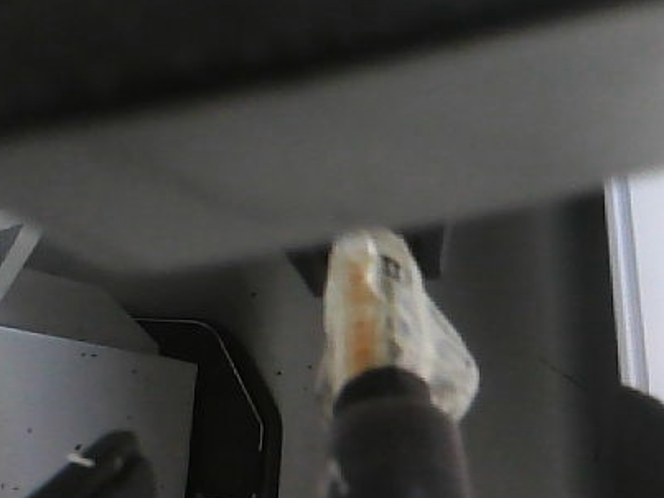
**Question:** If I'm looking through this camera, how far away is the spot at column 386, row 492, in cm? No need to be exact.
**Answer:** 10 cm.

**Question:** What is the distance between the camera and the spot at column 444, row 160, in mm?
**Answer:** 53 mm.

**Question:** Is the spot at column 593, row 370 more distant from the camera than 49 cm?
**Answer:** Yes.

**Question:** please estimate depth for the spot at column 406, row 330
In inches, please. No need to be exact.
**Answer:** 5 in.

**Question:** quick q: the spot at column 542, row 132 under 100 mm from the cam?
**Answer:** Yes.

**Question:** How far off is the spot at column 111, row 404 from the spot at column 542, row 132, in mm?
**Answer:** 722 mm.

